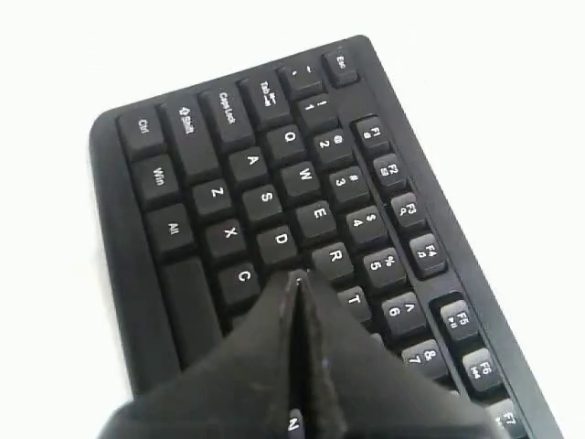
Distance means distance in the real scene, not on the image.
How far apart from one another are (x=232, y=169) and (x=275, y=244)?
3.7 centimetres

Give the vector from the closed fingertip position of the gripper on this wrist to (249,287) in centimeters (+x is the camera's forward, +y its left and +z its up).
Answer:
(5.7, 1.8, -0.1)

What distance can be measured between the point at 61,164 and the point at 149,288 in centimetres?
7.3

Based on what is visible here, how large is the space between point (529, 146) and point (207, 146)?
151 mm

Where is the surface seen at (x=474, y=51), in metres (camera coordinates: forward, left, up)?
(0.229, -0.092, 0.075)

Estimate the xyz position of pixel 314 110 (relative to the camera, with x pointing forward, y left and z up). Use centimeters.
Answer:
(19.9, -1.0, 4.0)

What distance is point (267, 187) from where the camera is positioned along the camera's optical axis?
18.9 centimetres

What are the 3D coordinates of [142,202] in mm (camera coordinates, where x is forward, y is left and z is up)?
(188, 62, -1)

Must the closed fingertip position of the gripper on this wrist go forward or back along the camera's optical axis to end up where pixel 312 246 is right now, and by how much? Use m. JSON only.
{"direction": "forward", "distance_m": 0.065}

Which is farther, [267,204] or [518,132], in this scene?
[518,132]

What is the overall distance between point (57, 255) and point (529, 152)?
0.218 metres

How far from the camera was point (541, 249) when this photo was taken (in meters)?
0.204

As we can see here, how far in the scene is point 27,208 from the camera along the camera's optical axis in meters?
0.196

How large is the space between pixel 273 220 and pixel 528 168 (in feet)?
0.408

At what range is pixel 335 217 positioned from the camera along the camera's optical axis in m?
0.190

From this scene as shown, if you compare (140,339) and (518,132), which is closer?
(140,339)

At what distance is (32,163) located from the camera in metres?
0.201

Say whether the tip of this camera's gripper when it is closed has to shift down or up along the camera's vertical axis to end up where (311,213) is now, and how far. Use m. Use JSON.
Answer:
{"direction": "up", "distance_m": 0.028}

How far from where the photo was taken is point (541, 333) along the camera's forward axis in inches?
7.63

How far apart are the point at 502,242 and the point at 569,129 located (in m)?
0.069

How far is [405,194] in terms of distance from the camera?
190mm

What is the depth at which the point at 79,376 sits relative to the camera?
0.179m

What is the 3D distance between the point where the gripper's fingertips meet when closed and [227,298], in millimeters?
62

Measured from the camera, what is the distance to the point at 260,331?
0.083 metres

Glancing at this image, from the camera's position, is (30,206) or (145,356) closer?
(145,356)
